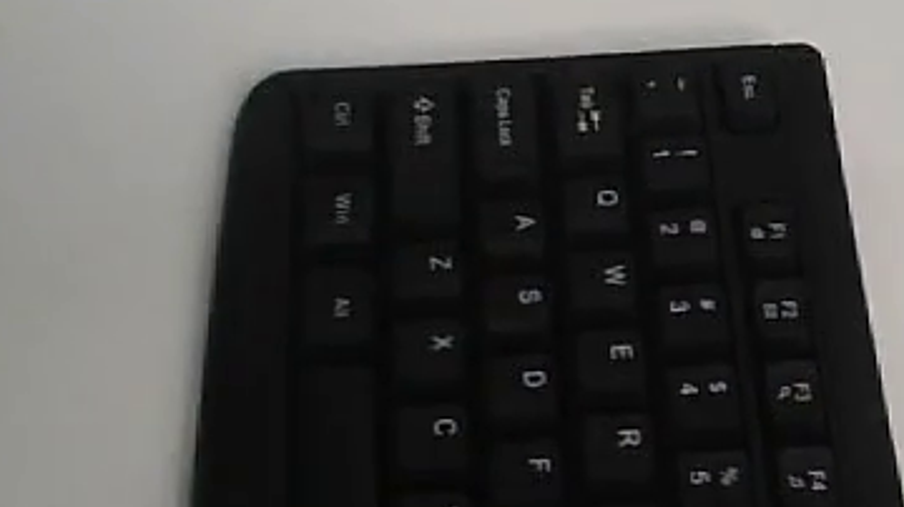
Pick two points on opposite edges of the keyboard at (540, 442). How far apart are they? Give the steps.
Physical span ≈ 14.4 cm
Opposite edges: (197, 451), (887, 433)
Span in the image = √((887 − 197)² + (451 − 433)²) = 690 px
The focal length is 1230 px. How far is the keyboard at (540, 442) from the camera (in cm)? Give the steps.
Depth = focal length × physical span ÷ span in the image = 1230 × 14.4 ÷ 690 = 25.7 cm
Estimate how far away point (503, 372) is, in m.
0.258
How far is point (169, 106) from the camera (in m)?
0.303
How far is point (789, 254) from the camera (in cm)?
26.8
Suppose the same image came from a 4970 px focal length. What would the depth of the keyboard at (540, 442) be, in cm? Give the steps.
Depth = focal length × physical span ÷ span in the image = 4970 × 14.4 ÷ 690 = 103.7 cm
